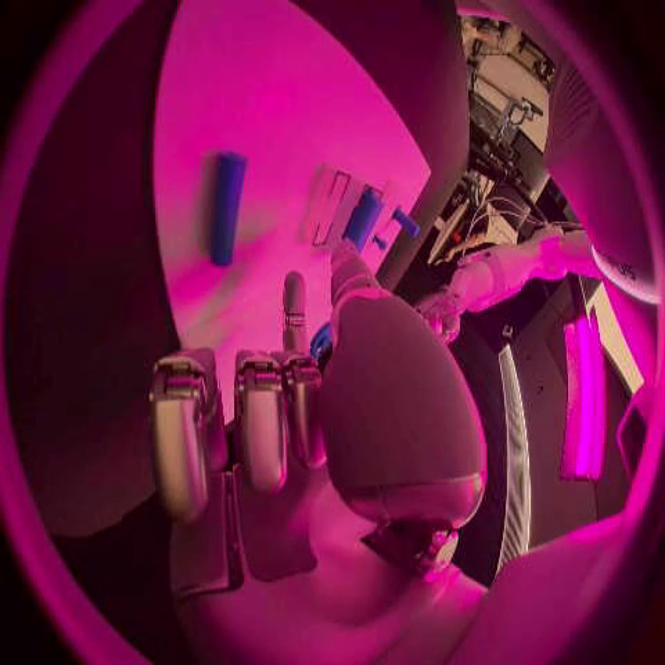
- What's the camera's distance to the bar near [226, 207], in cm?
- 7.6cm
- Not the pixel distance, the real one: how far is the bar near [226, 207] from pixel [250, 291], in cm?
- 7.8cm
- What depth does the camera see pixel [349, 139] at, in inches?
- 4.6in
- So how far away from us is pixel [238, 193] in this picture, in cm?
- 7.6cm
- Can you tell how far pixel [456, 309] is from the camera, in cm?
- 36.7cm
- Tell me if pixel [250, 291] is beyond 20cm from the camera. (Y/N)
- N
